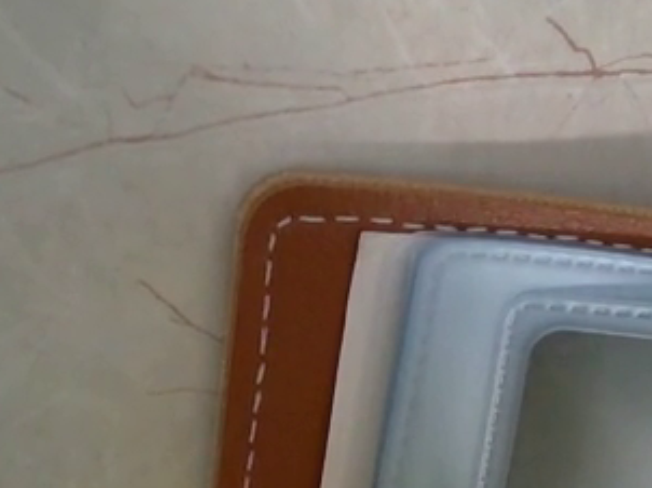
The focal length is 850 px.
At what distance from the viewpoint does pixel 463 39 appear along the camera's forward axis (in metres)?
0.074

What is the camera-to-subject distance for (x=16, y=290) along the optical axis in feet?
0.220

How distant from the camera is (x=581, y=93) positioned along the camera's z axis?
3.15 inches

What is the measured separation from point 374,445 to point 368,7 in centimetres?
3.9

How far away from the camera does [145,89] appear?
66 mm

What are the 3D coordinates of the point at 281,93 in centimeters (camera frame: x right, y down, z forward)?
(-0.3, -1.2, 7.0)

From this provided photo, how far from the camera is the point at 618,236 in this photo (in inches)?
2.91

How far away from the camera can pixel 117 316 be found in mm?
71

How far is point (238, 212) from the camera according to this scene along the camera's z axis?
2.81 inches

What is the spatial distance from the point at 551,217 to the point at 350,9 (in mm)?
24

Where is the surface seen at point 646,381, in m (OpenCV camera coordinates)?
(0.031, 0.013, 0.078)

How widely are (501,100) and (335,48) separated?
0.055 ft

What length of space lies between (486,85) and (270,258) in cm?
2.5

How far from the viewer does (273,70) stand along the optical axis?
6.9 cm

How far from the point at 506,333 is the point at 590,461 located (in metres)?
0.017

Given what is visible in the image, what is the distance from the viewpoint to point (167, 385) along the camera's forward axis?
74 mm

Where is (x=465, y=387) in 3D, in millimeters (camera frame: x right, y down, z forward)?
(13, 13, 77)
